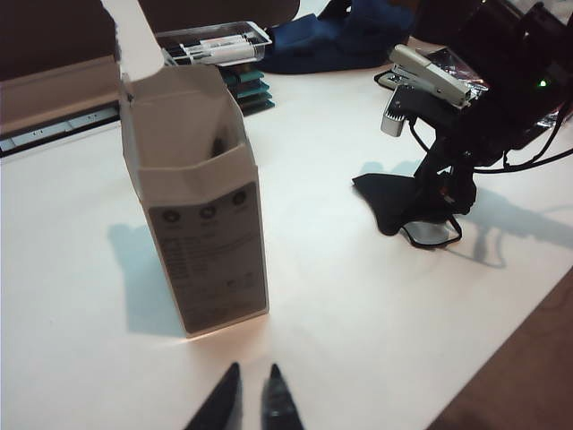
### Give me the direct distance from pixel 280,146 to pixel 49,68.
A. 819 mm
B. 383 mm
B

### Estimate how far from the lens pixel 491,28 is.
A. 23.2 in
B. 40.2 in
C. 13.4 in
C

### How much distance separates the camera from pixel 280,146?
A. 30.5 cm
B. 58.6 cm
B

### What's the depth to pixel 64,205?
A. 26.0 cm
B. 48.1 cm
B

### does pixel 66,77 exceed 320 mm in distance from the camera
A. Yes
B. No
A

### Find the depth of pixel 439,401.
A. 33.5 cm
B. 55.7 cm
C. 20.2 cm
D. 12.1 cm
A

